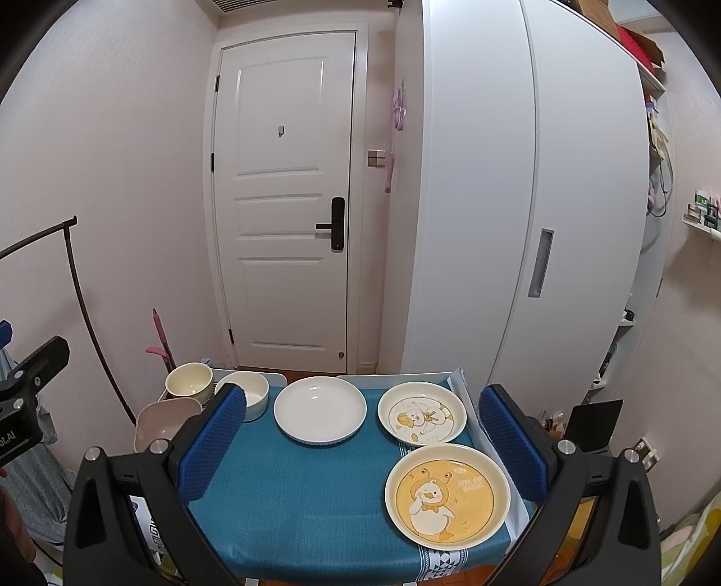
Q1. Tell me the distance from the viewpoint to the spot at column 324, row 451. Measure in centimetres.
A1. 44.8

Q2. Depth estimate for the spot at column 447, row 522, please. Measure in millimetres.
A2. 309

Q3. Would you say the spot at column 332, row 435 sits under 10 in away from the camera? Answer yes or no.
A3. No.

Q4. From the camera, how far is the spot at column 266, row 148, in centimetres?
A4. 116.3

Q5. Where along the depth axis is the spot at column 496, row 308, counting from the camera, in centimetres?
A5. 75.3

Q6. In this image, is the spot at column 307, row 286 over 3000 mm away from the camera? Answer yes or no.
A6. No.

